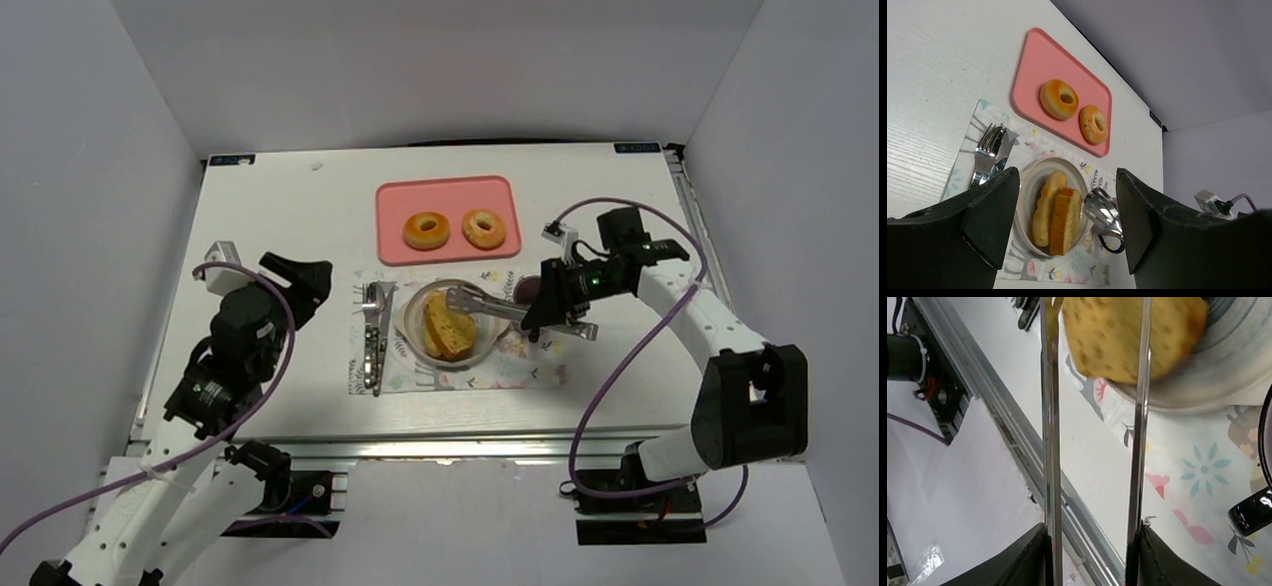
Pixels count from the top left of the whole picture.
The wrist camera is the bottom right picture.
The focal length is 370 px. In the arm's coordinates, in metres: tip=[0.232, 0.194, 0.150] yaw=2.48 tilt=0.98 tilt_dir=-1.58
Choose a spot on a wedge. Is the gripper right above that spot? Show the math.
Wedge: pixel (1109, 307)
Spot straight below the gripper: (1237, 492)
Error right in the picture ≈ -0.053 m
Error up in the picture ≈ 0.112 m
Picture right, in the arm's axes = (cos(yaw), sin(yaw)) = (cos(2.48), sin(2.48)) = (-0.789, 0.614)
Picture up, in the arm's axes = (-sin(yaw), cos(yaw)) = (-0.614, -0.789)
Move = error right × picture right + error up × picture up = -0.053 × (-0.789, 0.614) + 0.112 × (-0.614, -0.789) = (-0.027, -0.121) m
New position = tip + move = (0.232, 0.194) + (-0.027, -0.121) = (0.205, 0.073) m
Distance to move = √((-0.027)² + (-0.121)²) = 0.124 m
Lined up (within 0.02 m)? 0.124 ≥ 0.02, so no
